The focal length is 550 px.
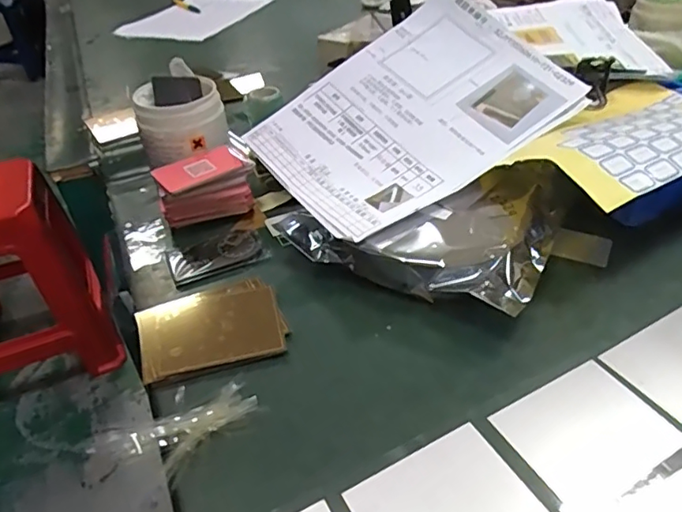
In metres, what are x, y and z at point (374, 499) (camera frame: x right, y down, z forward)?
(0.021, 0.152, 0.341)

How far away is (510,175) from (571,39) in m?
0.317

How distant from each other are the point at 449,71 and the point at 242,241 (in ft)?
0.903

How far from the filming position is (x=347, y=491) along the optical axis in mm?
337

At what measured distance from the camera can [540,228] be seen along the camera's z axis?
0.481 meters

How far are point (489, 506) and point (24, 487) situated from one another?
1152 millimetres

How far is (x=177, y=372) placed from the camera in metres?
0.417

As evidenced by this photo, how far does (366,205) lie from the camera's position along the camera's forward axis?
1.615ft

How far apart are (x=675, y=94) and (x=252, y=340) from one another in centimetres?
51.8

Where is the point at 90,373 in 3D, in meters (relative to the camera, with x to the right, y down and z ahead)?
(-0.630, 0.295, 1.376)

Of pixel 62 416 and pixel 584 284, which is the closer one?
pixel 584 284

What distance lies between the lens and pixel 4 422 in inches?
50.33

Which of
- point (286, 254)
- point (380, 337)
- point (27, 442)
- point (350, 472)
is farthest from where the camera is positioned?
point (27, 442)

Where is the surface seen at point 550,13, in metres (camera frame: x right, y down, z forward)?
(0.305, -0.353, 0.795)

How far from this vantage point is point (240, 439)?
1.224ft

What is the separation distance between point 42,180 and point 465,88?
1234mm

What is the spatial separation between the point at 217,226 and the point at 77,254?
0.879 meters

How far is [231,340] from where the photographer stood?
43.1 centimetres

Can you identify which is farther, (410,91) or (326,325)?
(410,91)

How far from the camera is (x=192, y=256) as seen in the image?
51.9 cm

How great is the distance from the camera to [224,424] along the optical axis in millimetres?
378

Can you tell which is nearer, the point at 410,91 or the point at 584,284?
the point at 584,284

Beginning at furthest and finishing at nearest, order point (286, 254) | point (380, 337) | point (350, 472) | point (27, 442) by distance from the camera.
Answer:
point (27, 442) > point (286, 254) > point (380, 337) > point (350, 472)
